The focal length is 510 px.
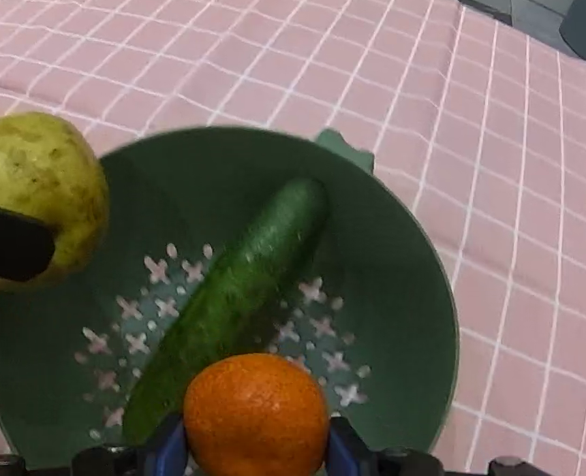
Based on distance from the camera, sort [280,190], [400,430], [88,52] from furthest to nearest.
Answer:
[88,52] > [280,190] > [400,430]

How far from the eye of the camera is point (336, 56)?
1.414 ft

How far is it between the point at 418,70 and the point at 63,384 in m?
0.38

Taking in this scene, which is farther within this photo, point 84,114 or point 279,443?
point 84,114

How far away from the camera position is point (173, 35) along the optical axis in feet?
1.39

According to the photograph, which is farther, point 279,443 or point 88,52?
point 88,52

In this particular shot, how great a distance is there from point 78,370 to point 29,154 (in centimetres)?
12.8

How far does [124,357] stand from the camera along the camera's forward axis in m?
0.25

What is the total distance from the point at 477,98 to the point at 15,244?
16.07 inches

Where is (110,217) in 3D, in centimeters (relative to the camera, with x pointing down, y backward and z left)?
(-1.2, -25.2, 9.3)

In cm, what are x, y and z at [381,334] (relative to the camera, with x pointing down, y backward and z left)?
(5.0, -26.3, -4.7)

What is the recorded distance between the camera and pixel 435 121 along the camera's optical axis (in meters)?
0.40

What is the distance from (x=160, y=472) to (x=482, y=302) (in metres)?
0.26

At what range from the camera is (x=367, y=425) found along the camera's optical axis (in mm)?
240

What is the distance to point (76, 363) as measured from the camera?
0.23 m

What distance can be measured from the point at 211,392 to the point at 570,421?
257mm

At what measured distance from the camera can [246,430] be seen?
0.414 feet

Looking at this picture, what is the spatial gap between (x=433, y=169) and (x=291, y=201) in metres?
0.16

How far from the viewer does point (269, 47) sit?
42.7cm

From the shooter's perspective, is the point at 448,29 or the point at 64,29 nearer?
the point at 64,29

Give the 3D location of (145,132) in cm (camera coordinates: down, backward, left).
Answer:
(-7.9, -35.6, 10.5)

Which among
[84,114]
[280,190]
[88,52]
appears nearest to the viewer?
[280,190]

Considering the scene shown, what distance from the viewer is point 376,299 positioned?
0.27 metres
